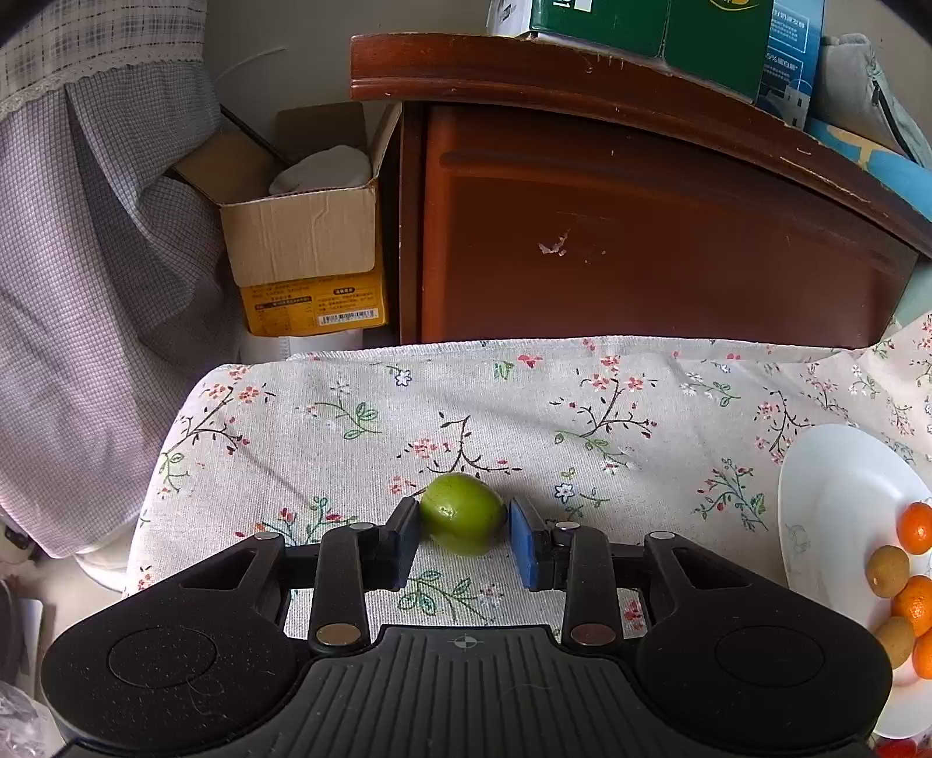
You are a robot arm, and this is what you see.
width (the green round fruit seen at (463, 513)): 3.1 cm
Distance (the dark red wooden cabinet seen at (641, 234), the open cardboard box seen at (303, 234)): 23.7 cm
